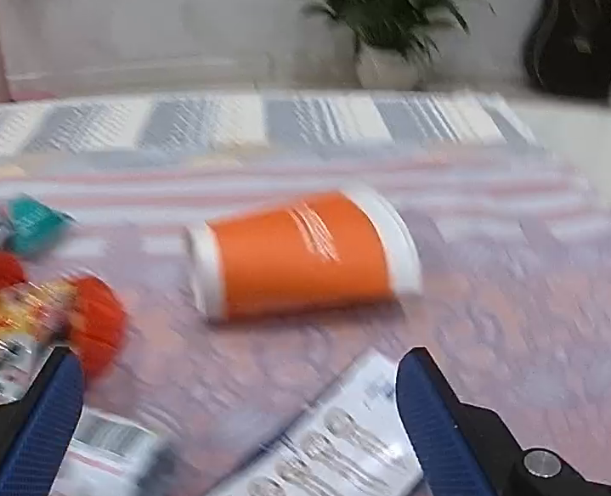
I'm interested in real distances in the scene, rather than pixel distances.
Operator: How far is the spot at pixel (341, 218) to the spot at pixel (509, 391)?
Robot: About 136 mm, straight-line.
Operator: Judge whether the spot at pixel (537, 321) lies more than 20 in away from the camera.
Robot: nope
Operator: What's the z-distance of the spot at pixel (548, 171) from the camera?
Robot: About 456 mm.
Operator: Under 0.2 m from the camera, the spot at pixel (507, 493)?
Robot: yep
